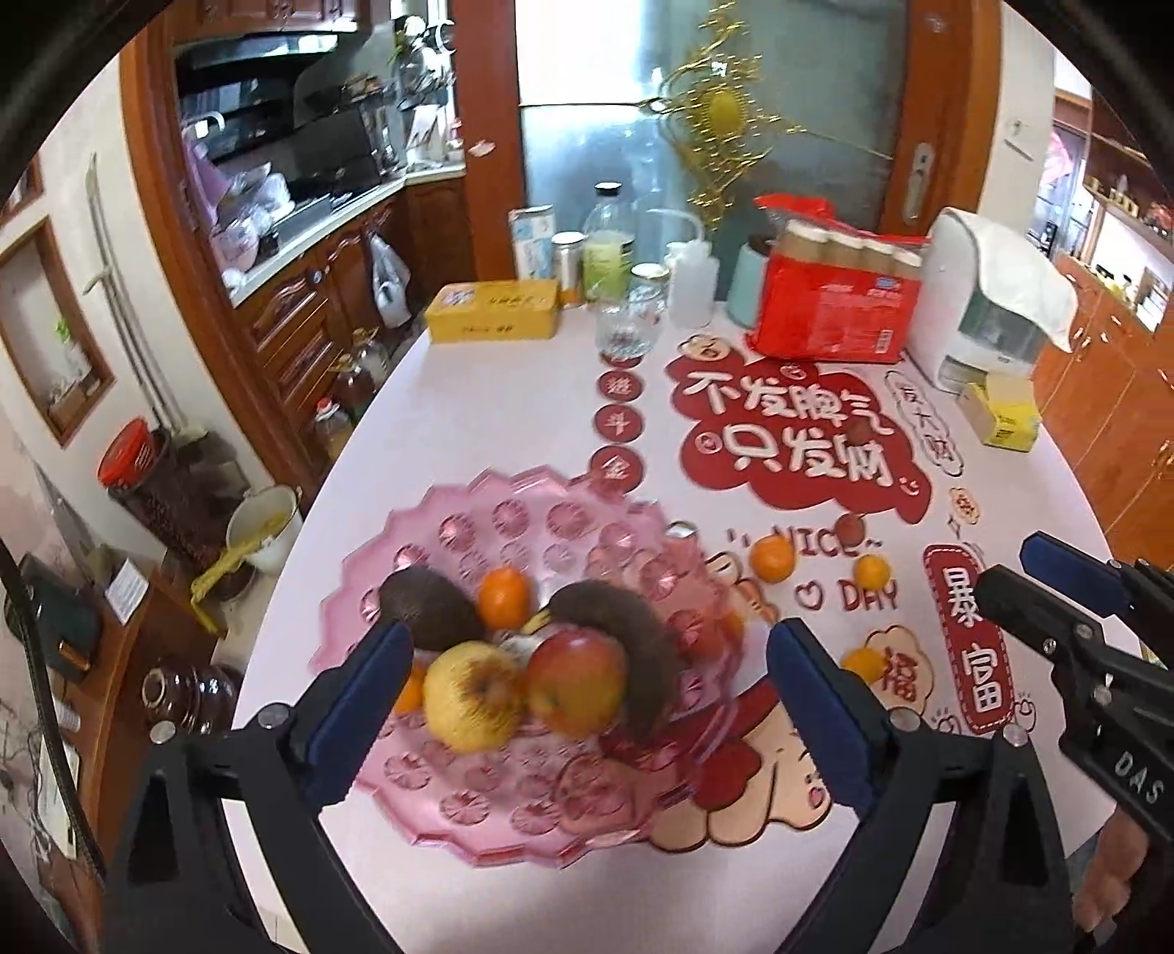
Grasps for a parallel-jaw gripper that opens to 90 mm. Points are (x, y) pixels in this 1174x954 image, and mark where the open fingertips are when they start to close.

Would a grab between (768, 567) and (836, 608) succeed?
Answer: No

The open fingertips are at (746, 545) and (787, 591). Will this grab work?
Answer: Yes

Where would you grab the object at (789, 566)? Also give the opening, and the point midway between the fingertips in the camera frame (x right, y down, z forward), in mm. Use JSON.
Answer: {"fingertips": [[739, 549], [797, 586]], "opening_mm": 62, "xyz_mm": [160, 60, 366]}

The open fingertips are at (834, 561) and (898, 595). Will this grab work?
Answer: Yes

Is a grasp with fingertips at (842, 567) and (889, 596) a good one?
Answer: Yes

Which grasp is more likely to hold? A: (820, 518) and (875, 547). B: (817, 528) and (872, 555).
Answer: A

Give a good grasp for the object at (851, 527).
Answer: [[822, 533], [873, 534]]

